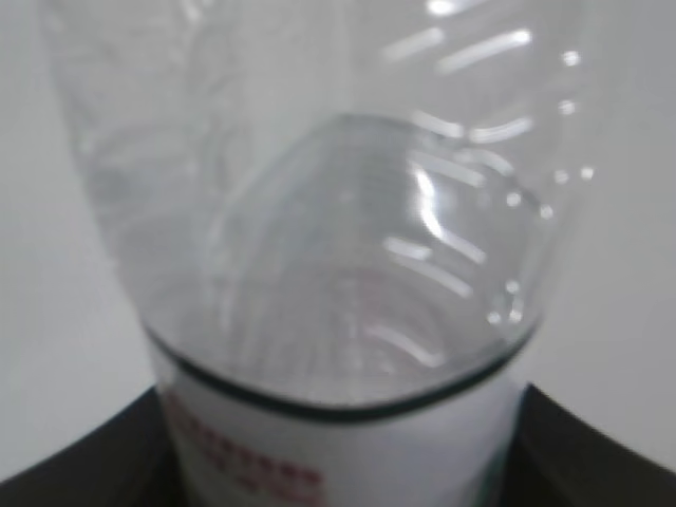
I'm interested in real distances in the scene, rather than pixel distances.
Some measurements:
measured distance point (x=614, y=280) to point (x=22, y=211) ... 13.4 inches
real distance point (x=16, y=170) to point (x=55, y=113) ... 1.8 inches
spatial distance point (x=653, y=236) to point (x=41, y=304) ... 14.3 inches
